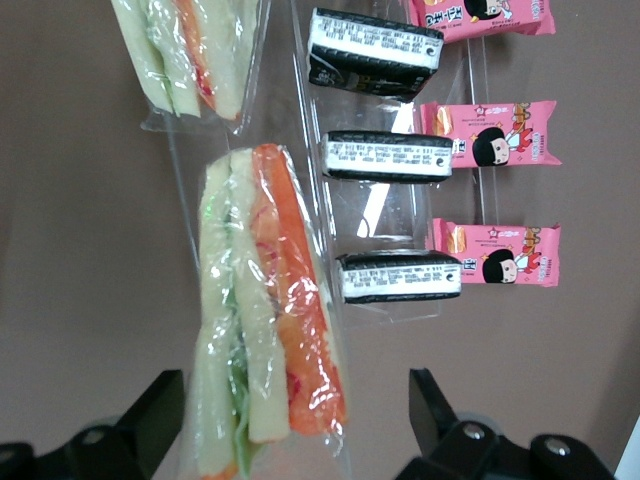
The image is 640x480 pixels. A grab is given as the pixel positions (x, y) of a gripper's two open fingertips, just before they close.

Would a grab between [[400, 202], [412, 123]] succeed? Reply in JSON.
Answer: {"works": true}

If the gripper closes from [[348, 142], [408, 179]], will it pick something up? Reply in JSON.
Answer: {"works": false, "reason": "too_narrow"}

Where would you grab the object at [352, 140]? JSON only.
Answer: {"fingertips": [[371, 200], [379, 119]]}

